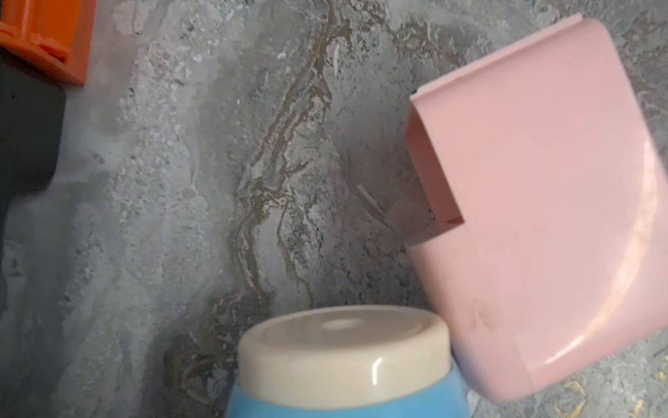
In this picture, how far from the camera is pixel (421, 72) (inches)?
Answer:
About 6.3in.
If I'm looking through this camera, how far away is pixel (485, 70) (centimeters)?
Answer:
About 10.6cm.
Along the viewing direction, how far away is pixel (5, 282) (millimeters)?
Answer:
About 179mm.
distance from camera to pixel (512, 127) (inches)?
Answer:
About 4.0in.
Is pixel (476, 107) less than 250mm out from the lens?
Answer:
Yes.
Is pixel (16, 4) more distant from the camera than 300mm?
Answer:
No.
